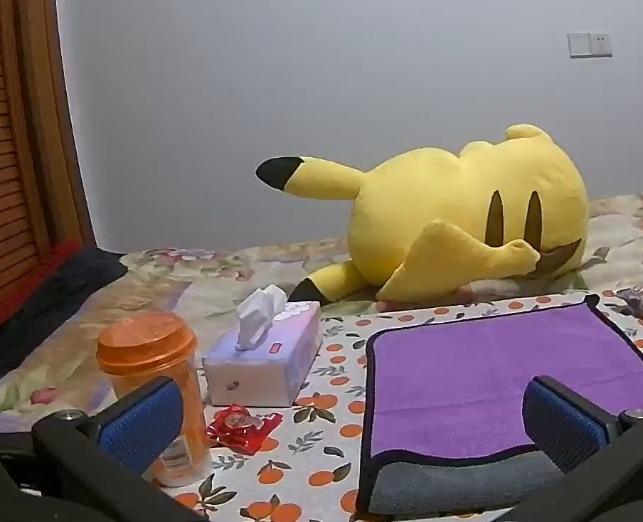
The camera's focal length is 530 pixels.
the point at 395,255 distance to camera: 76 centimeters
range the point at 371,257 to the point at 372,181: 12 centimeters
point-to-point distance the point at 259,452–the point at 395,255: 39 centimeters
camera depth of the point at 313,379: 57 centimeters
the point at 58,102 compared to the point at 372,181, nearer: The point at 372,181
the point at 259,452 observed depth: 45 centimeters
